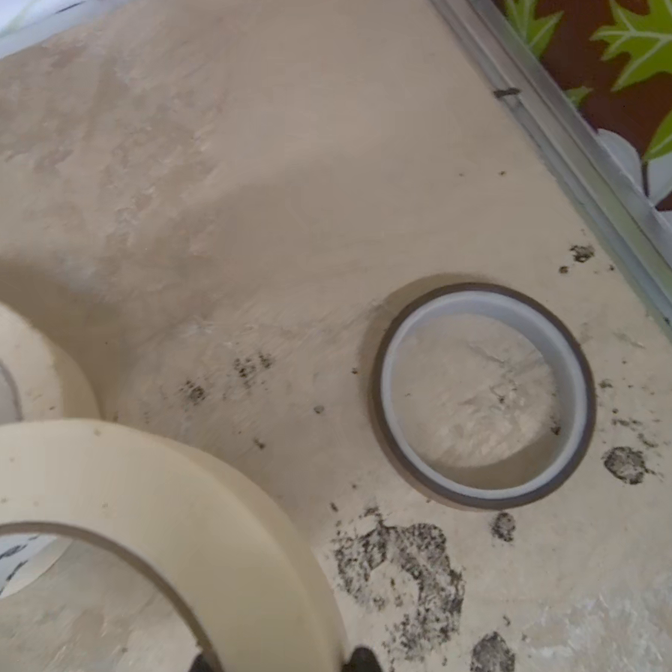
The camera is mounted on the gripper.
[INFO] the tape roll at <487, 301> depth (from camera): 0.22 metres.
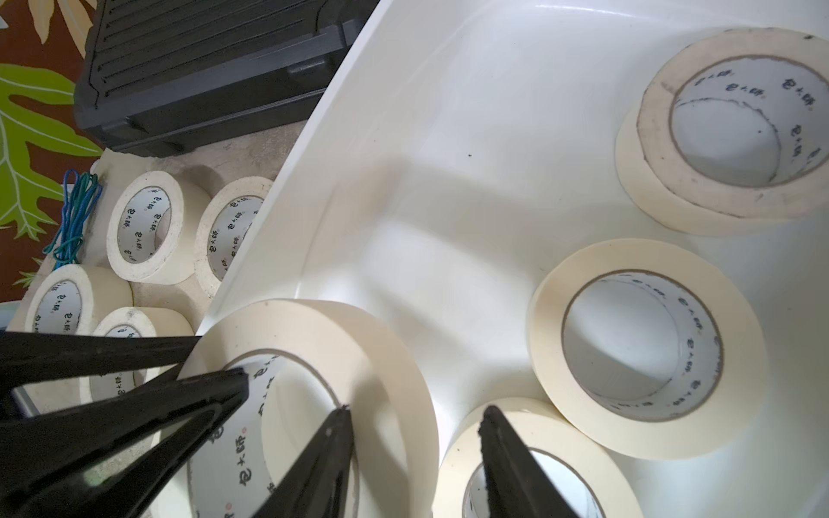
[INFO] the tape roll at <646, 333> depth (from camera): 0.20 metres.
